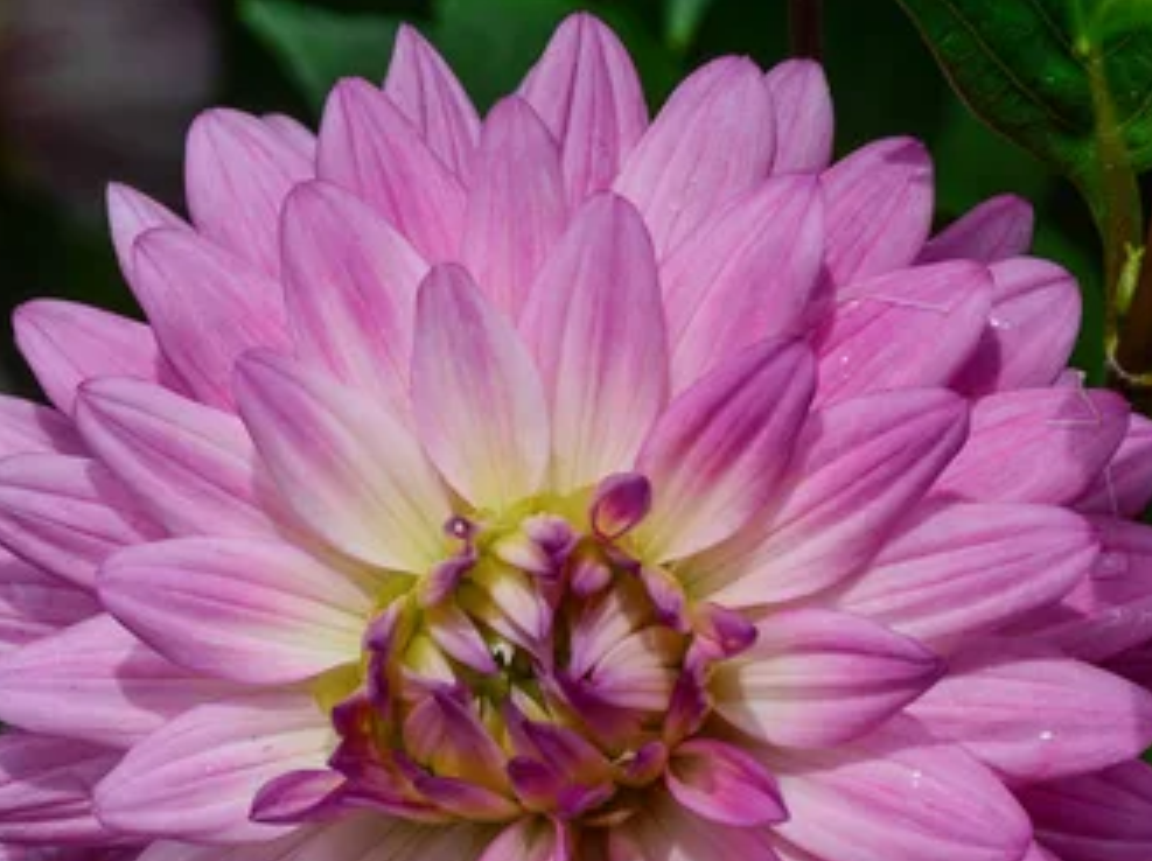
How wide should I open the fingers to get around the flower head center disk? No need to be exact. Tell me briefly.
=> Maybe 3 centimetres.
I'm curious how wide the pink petal near x=597, y=341 is. No need to be exact. Tell me briefly.
=> Just about 1 centimetre.
From the camera, how far is the pink dahlia flower near x=568, y=659? No need to be exact. Tell me briefly.
=> 34 centimetres, roughly.
How wide must the gripper open to fit around the flower petal near x=236, y=607? No need to be exact. Tell me briefly.
=> roughly 1 centimetre
How far is the flower petal near x=236, y=607 away from the flower head center disk near x=533, y=673? No need to be exact. Tell me briefly.
=> 3 centimetres or so.
